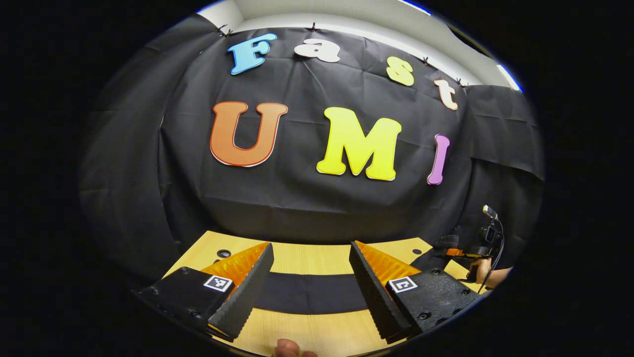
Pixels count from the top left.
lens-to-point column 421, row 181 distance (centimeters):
67.0
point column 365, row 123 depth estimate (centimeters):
58.3
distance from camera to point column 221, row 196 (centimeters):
54.2
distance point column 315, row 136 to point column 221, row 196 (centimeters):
44.9
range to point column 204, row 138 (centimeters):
49.1
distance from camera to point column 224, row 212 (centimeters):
56.0
